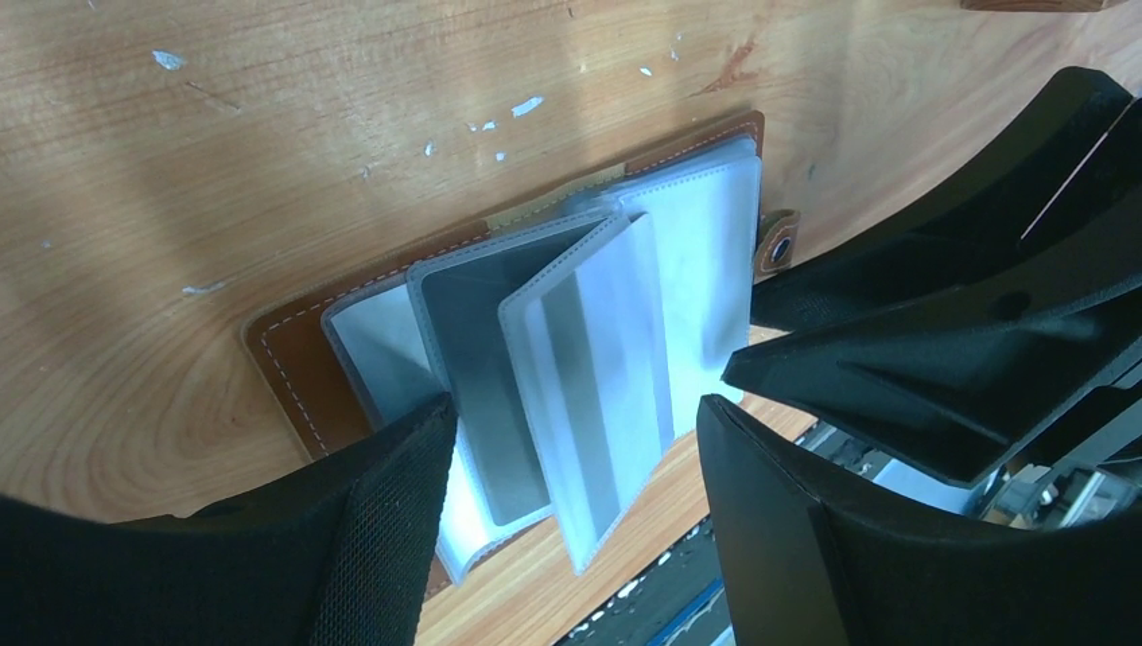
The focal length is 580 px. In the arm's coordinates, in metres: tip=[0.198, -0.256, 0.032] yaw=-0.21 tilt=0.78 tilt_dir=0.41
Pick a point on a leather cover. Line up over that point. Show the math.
Leather cover: at (287, 343)
Where the gripper would land: (575, 398)
Error right in the picture ≈ -0.059 m
Error up in the picture ≈ 0.024 m
Picture right, in the arm's axes = (cos(yaw), sin(yaw)) = (cos(-0.21), sin(-0.21)) = (0.978, -0.208)
Picture up, in the arm's axes = (-sin(yaw), cos(yaw)) = (0.208, 0.978)
Move = error right · picture right + error up · picture up = -0.059 · (0.978, -0.208) + 0.024 · (0.208, 0.978) = (-0.053, 0.036) m
New position = tip + move = (0.198, -0.256) + (-0.053, 0.036) = (0.145, -0.220) m
Length of the move = √((-0.053)² + 0.036²) = 0.064 m
Lined up already (within 0.02 m)? 0.064 ≥ 0.02, so no
